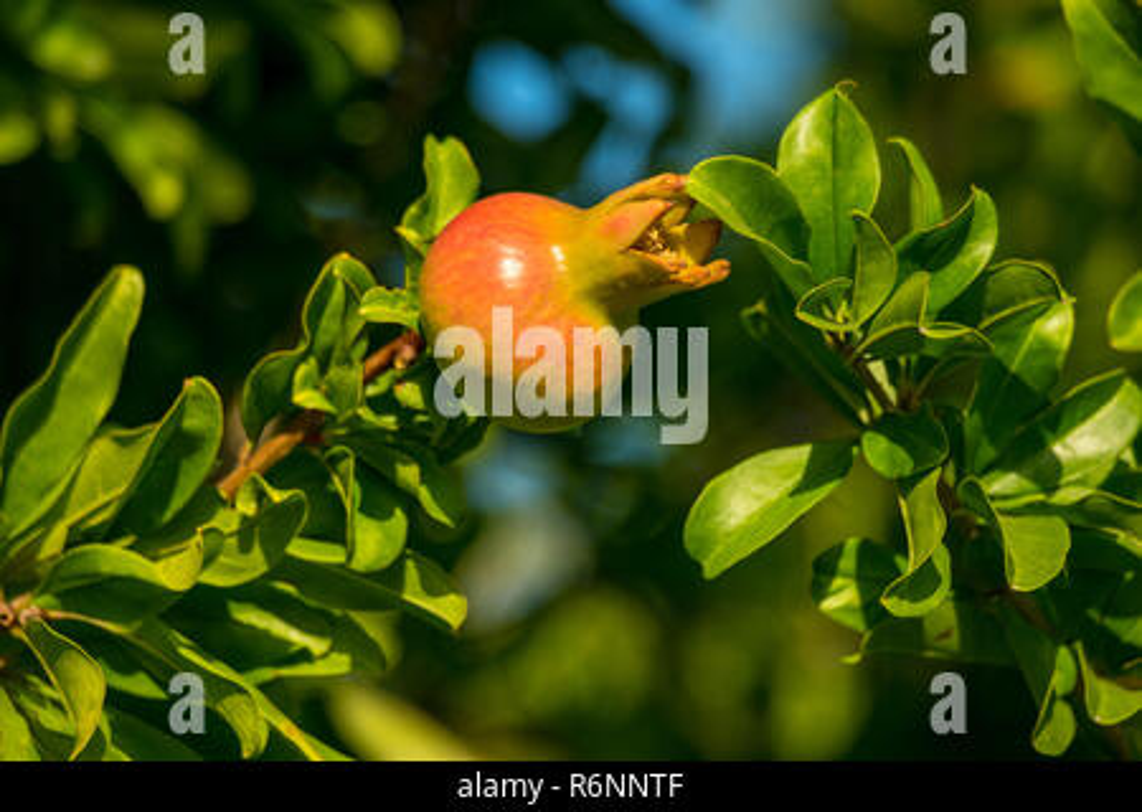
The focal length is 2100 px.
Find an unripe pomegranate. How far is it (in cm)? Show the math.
Pixel: (564, 277)
Edges: (425, 320), (719, 229)
Apparent span = √((719 - 425)² + (320 - 229)²) = 308 px
True span ≈ 6.0 cm
Depth = focal length × true span / apparent span = 2100 × 6.0 / 308 = 40.9 cm
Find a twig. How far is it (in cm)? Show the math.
Pixel: (313, 417)
Edges: (222, 491), (417, 336)
Apparent span = √((417 - 222)² + (491 - 336)²) = 249 px
True span ≈ 5.1 cm
Depth = focal length × true span / apparent span = 2100 × 5.1 / 249 = 43.0 cm
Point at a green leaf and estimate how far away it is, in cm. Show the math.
Pixel: (831, 176)
Edges: (828, 92), (831, 277)
Apparent span = √((831 - 828)² + (277 - 92)²) = 185 px
True span ≈ 3.7 cm
Depth = focal length × true span / apparent span = 2100 × 3.7 / 185 = 42.0 cm
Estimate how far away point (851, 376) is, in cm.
42.9
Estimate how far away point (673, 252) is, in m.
0.42
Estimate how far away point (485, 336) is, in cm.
40.5
